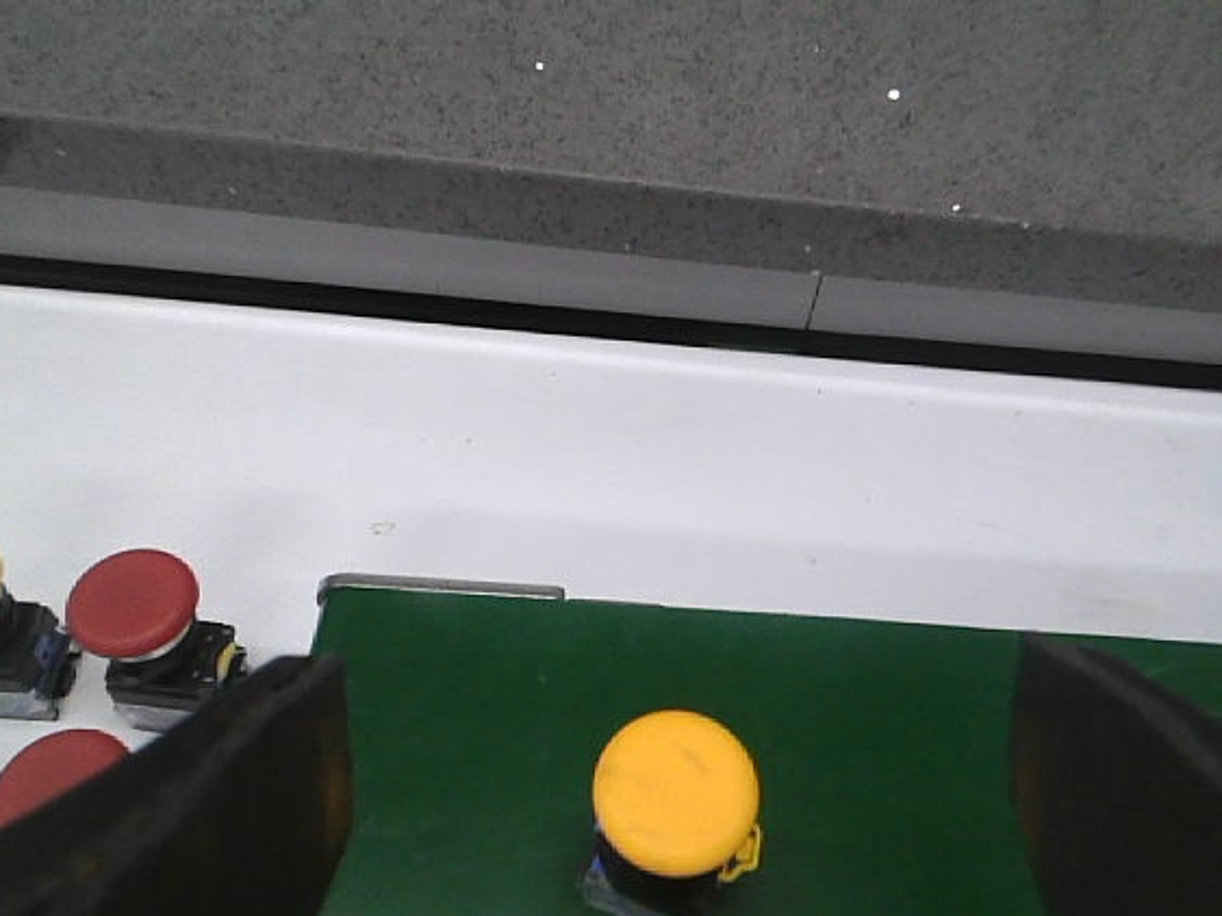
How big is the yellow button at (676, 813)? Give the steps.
Real span: about 3.8 cm
Endpoints: (676, 710), (676, 875)
Span in the image = 875 - 710 = 165 px
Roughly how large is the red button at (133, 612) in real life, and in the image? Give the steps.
Real span: about 3.5 cm
Endpoints: (133, 550), (133, 656)
Span in the image = 656 - 550 = 106 px
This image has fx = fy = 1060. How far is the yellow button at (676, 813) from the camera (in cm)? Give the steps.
Depth = focal length * real span / span in the image = 1060 * 3.8 / 165 = 24.4 cm
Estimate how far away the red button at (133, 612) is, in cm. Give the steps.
Depth = focal length * real span / span in the image = 1060 * 3.5 / 106 = 35.0 cm
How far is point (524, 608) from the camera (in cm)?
34.6
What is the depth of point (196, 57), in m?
0.46
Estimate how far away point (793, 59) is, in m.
0.50
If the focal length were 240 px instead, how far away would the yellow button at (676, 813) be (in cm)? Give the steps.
Depth = focal length * real span / span in the image = 240 * 3.8 / 165 = 5.5 cm
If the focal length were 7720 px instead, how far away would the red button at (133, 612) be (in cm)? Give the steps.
Depth = focal length * real span / span in the image = 7720 * 3.5 / 106 = 254.9 cm
